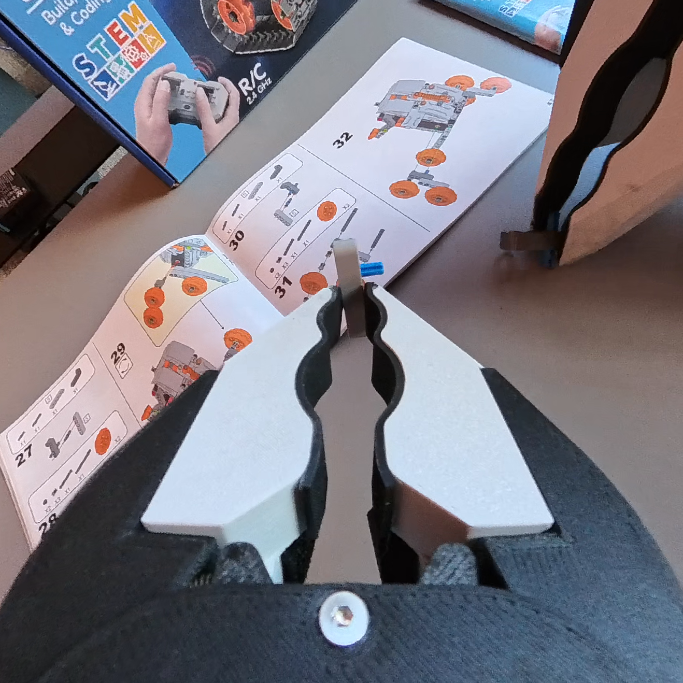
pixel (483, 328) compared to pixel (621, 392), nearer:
pixel (621, 392)
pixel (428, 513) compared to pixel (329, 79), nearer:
pixel (428, 513)
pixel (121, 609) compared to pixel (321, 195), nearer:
pixel (121, 609)
